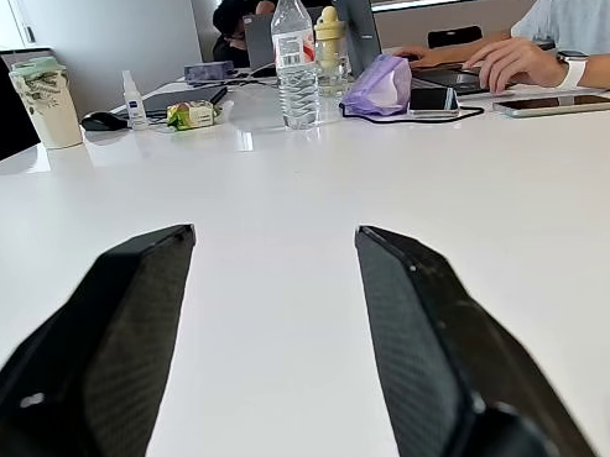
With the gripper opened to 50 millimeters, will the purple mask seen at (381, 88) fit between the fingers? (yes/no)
no
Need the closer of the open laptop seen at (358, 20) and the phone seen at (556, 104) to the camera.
the phone
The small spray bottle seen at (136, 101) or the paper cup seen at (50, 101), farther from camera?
the small spray bottle
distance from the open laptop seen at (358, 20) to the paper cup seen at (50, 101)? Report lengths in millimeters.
621 millimeters
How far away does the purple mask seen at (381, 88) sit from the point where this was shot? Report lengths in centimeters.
65.6 centimeters
